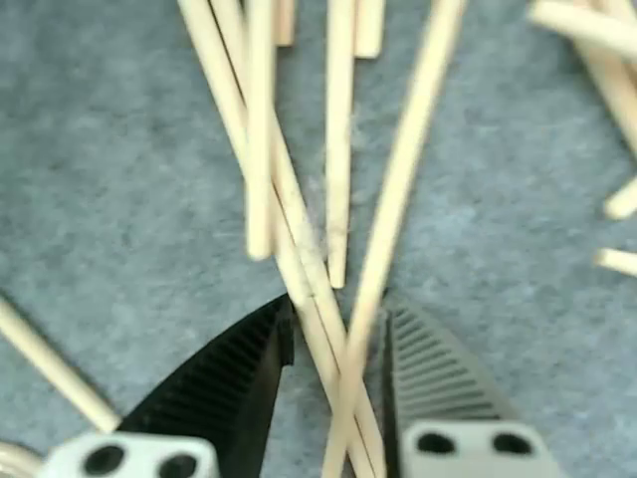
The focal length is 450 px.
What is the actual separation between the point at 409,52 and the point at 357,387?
0.338ft

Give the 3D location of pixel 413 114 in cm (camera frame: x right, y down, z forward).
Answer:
(2.7, -3.1, 11.8)

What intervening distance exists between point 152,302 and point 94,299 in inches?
0.77

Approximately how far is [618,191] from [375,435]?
0.108 meters

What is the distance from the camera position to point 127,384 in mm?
170

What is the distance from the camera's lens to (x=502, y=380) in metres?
0.154

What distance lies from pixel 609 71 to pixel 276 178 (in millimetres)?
88

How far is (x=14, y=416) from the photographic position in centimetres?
17.4

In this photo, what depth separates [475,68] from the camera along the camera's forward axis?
4.51 inches

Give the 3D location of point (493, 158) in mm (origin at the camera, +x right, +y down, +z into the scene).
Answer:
(50, -20, 124)

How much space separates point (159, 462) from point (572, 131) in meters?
0.122

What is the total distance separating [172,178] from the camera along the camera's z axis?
136 millimetres

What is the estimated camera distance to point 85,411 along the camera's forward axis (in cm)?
16.6

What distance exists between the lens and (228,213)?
141mm

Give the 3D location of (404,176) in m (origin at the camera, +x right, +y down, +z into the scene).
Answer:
(0.026, -0.015, 0.123)

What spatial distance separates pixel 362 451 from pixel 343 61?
129 mm

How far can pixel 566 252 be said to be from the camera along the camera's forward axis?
133mm

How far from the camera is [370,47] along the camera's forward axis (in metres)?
0.114
